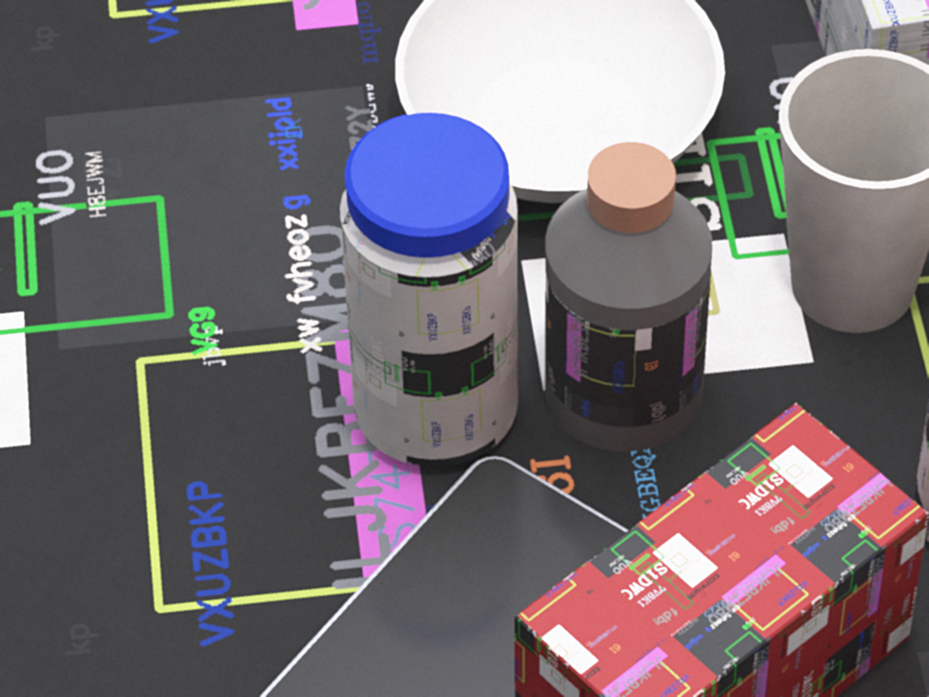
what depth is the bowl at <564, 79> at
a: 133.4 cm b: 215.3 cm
a: 133.4 cm
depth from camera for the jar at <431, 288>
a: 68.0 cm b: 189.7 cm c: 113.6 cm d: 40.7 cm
c: 113.6 cm
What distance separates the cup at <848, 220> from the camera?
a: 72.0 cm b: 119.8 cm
b: 119.8 cm
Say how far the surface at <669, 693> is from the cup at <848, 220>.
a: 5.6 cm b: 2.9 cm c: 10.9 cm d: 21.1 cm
d: 21.1 cm
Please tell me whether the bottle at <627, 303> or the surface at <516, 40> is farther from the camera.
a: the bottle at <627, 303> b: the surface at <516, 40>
b: the surface at <516, 40>
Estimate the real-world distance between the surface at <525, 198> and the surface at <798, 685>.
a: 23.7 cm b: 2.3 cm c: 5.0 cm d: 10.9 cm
a: 23.7 cm
